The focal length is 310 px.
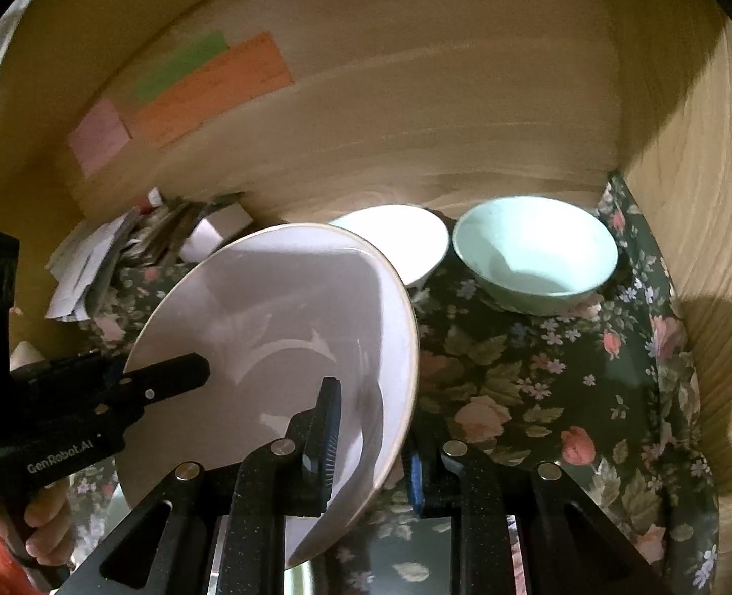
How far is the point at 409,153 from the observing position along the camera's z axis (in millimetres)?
279

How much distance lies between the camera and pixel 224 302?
0.164 metres

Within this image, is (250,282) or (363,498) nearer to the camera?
(363,498)

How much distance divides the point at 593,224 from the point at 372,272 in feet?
0.760

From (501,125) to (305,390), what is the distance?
0.272 metres

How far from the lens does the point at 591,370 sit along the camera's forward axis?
17.7 cm

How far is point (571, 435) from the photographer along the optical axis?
0.500 feet

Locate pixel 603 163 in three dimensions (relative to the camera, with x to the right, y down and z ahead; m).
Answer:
(0.241, -0.140, 0.228)

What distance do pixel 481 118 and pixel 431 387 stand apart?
9.30 inches

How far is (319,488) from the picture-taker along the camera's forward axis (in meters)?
0.066

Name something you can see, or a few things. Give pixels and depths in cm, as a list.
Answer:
- floral cloth [550,382]: 18.3 cm
- mint bowl [535,251]: 27.1 cm
- plate [282,307]: 16.0 cm
- white bowl [398,236]: 31.3 cm

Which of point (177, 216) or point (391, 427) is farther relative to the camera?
point (177, 216)

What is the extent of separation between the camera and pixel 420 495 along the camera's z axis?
0.065 m

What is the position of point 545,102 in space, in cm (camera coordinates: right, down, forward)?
(16.1, -17.9, 20.7)

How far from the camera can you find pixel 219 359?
160 mm

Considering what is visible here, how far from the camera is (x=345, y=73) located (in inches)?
8.92

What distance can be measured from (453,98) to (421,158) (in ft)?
0.232

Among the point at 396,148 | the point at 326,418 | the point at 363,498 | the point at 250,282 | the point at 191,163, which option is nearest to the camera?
the point at 363,498
